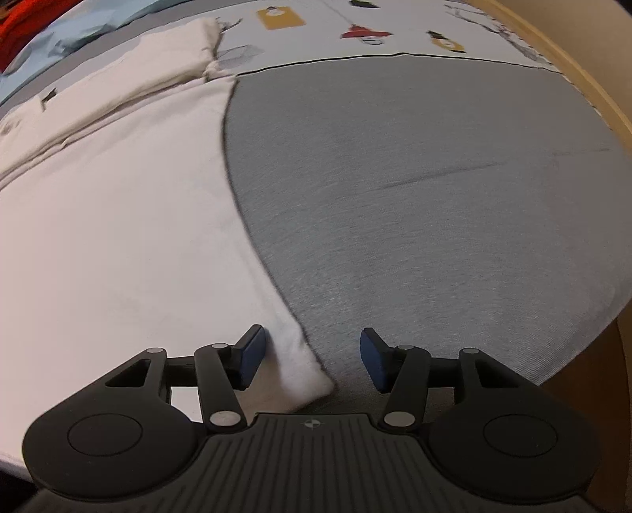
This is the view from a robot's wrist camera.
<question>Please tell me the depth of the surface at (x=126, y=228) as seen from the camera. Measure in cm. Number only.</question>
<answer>19.4</answer>
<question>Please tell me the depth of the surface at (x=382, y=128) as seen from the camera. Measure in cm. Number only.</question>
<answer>23.7</answer>
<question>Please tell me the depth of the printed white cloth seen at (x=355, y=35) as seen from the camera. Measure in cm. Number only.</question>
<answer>31.8</answer>
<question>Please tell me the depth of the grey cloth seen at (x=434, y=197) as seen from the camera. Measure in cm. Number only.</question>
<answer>20.8</answer>
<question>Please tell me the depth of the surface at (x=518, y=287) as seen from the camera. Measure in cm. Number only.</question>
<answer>17.8</answer>
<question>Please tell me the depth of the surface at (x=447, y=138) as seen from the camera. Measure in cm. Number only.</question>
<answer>23.6</answer>
